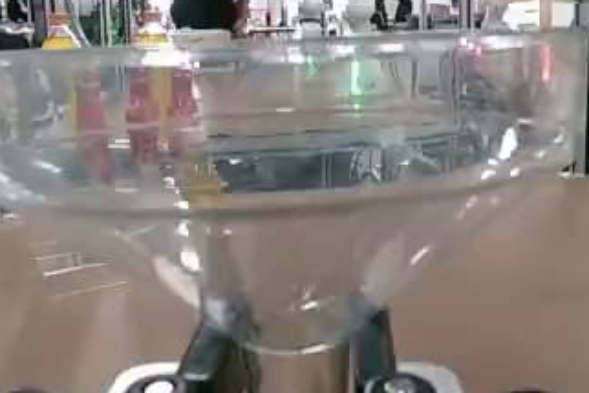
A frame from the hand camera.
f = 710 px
* **Vertical direction from the tool axis to the funnel @ (269, 156) in wrist view:** Up.
